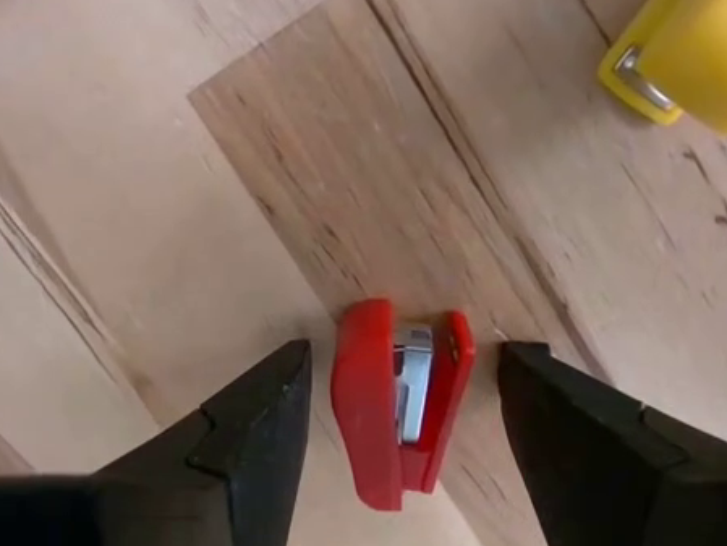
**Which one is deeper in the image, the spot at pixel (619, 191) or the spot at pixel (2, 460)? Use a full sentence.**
Comparing the spot at pixel (619, 191) and the spot at pixel (2, 460), the more distant object is the spot at pixel (2, 460).

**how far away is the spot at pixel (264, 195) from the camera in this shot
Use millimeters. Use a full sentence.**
The spot at pixel (264, 195) lies at roughly 99 mm from the camera.

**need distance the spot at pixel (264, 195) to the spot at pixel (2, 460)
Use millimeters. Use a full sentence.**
The distance from the spot at pixel (264, 195) to the spot at pixel (2, 460) is 96 mm.

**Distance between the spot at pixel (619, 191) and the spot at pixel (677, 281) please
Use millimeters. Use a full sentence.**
The estimated distance from the spot at pixel (677, 281) to the spot at pixel (619, 191) is 23 mm.

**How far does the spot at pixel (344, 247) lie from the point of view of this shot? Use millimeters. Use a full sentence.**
The depth at the spot at pixel (344, 247) is 102 mm.

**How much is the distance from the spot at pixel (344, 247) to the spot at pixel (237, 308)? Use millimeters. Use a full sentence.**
The spot at pixel (344, 247) and the spot at pixel (237, 308) sit about 26 mm from each other.

